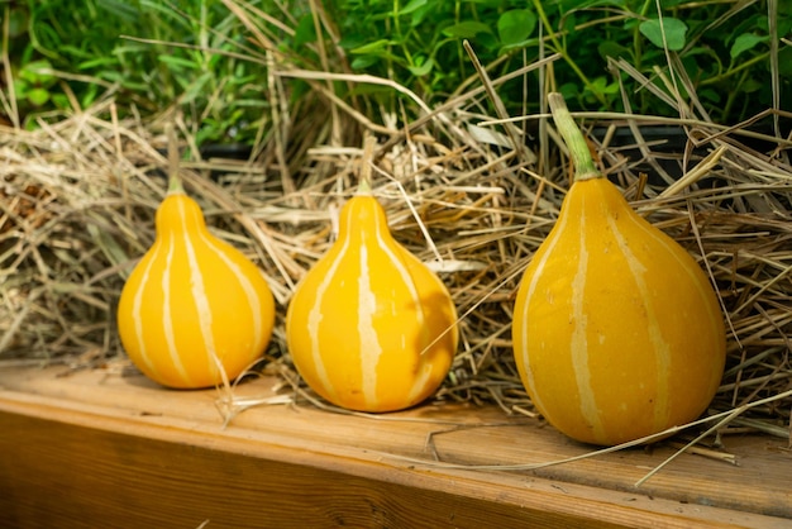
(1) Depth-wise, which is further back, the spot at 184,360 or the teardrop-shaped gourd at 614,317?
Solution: the spot at 184,360
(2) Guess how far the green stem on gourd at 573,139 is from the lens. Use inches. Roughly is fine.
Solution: 22 inches
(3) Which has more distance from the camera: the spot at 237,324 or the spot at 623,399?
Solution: the spot at 237,324
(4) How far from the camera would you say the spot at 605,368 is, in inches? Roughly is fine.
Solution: 21 inches
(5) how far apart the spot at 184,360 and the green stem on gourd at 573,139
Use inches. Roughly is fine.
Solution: 11 inches
